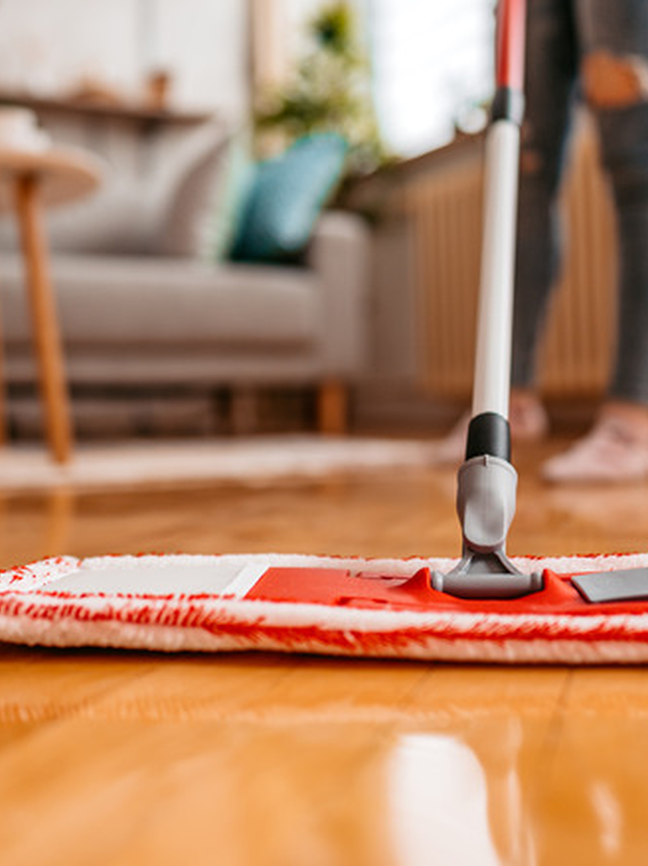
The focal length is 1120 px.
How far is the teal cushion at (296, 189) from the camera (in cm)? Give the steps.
Edge pixels: (317, 133), (254, 261)
Physical size: about 34.6 cm
Size in the image = sqrt((317 - 254)^2 + (261 - 133)^2) = 143 px
Distance from the camera = focal length * physical size / size in the image = 1120 * 34.6 / 143 = 271.0 cm
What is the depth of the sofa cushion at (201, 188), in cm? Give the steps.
Edge pixels: (232, 130), (195, 259)
Physical size: about 32.3 cm
Size in the image = sqrt((232 - 195)^2 + (259 - 130)^2) = 134 px
Distance from the camera = focal length * physical size / size in the image = 1120 * 32.3 / 134 = 270.0 cm
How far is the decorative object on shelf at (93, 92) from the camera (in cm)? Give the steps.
Edge pixels: (67, 93), (126, 101)
Physical size: about 19.6 cm
Size in the image = sqrt((126 - 67)^2 + (101 - 93)^2) = 60 px
Distance from the camera = focal length * physical size / size in the image = 1120 * 19.6 / 60 = 365.9 cm
